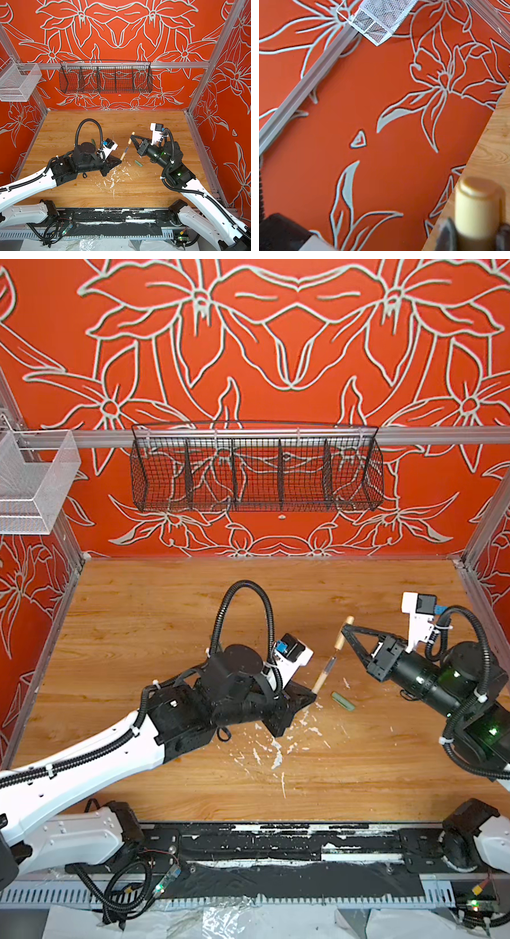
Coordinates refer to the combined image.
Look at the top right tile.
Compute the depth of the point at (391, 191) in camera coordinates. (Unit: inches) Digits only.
32.5
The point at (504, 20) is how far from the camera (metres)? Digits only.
0.850
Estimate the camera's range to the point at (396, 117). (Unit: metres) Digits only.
0.824
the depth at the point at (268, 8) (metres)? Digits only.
0.758
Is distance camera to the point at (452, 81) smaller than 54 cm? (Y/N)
N.
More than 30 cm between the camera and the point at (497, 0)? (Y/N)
Y.
